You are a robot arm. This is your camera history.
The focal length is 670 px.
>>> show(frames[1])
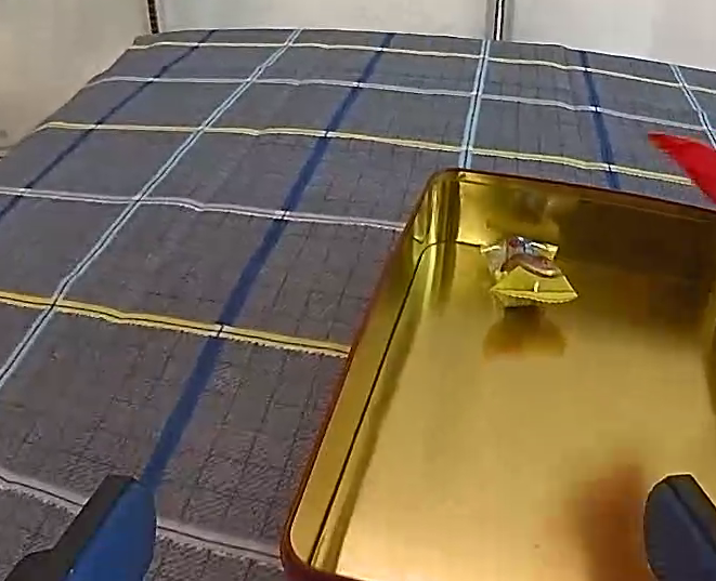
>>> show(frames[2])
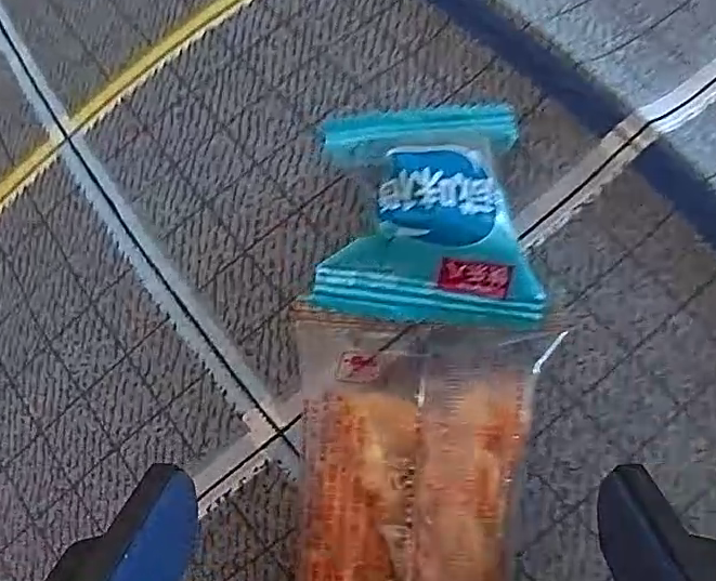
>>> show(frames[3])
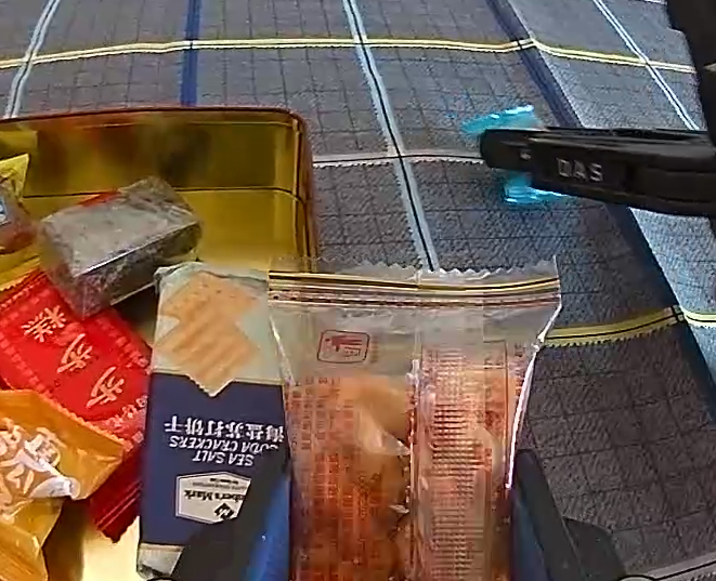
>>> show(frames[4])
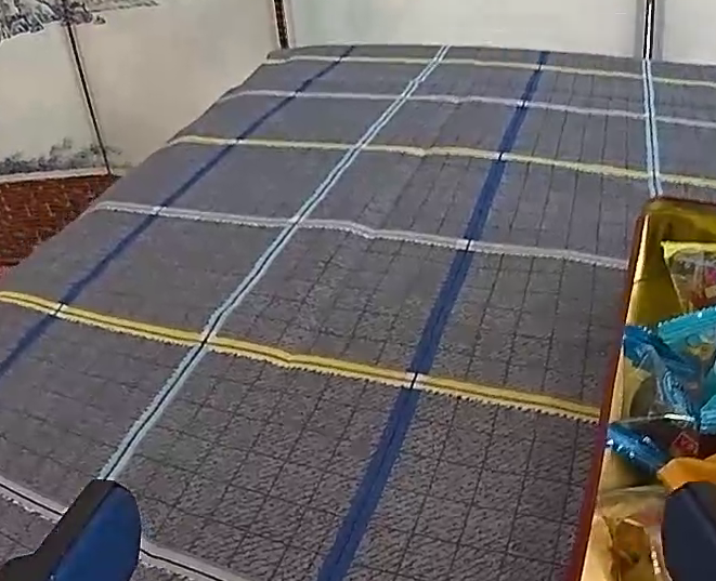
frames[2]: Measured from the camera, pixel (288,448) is 5.6 inches away.
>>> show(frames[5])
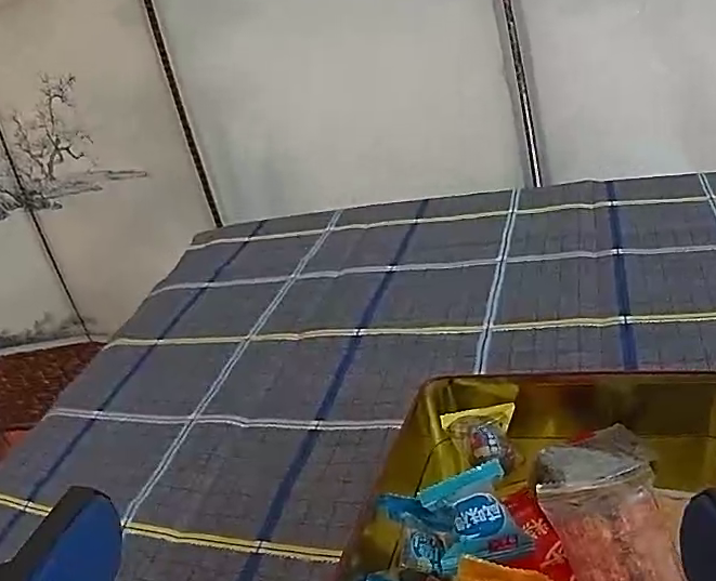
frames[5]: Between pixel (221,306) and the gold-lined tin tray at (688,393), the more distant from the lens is pixel (221,306).
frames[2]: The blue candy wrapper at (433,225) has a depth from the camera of 4.8 inches.
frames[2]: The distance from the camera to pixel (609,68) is 6.0 inches.
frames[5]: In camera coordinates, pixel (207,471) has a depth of 16.8 inches.
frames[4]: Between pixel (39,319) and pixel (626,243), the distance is 12.8 inches.
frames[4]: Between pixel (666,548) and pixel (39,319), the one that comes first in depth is pixel (666,548).
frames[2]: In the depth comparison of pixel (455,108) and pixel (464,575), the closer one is pixel (464,575).
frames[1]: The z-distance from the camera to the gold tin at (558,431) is 10.6 inches.
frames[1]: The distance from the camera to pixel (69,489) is 9.8 inches.
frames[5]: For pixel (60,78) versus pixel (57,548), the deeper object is pixel (60,78).
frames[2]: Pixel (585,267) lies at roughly 5.6 inches from the camera.
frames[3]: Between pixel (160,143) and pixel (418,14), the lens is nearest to pixel (160,143).
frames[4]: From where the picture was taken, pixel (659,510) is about 7.1 inches away.
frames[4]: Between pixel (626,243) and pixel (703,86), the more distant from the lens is pixel (703,86).
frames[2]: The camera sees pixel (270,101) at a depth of 6.7 inches.
